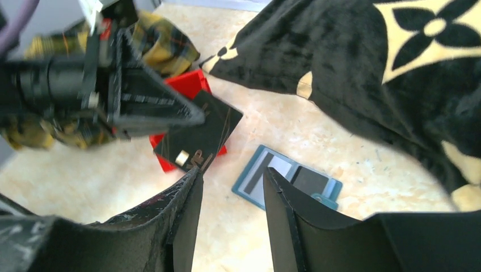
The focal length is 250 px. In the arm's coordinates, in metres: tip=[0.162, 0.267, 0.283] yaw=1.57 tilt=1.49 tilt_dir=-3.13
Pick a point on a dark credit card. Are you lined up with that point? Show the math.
Dark credit card: at (198, 136)
Where the gripper would land, going straight down: (267, 255)
Error right in the picture ≈ -0.048 m
Error up in the picture ≈ 0.074 m
Picture right, in the arm's axes = (cos(yaw), sin(yaw)) = (cos(1.57), sin(1.57)) = (0.001, 1.000)
Picture up, in the arm's axes = (-sin(yaw), cos(yaw)) = (-1.000, 0.001)
Move = error right · picture right + error up · picture up = -0.048 · (0.001, 1.000) + 0.074 · (-1.000, 0.001) = (-0.074, -0.048) m
Goal = tip + move = (0.162, 0.267) + (-0.074, -0.048) = (0.088, 0.219) m
Distance to move = √((-0.074)² + (-0.048)²) = 0.088 m
Lined up (within 0.02 m)? 0.088 ≥ 0.02, so no
